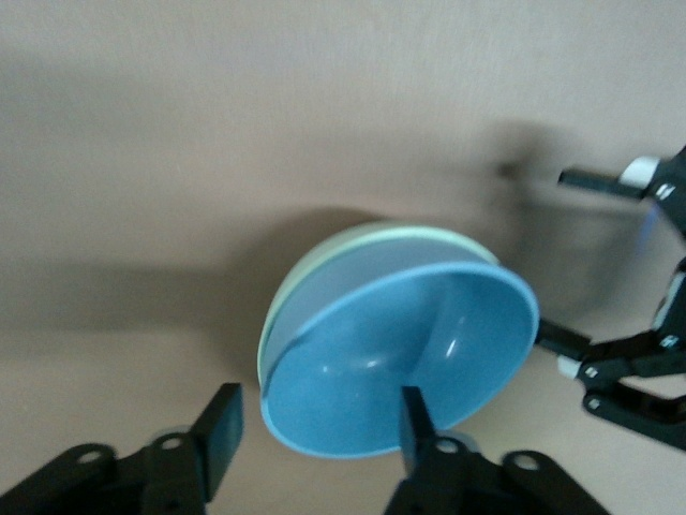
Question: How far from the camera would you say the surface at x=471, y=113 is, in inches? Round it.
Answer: 9

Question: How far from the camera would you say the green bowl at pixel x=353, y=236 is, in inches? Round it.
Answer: 7

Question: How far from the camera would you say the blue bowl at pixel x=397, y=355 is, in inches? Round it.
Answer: 10

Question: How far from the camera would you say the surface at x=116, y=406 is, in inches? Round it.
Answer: 10

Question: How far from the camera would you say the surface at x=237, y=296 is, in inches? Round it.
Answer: 9

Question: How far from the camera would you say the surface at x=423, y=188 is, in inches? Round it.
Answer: 9

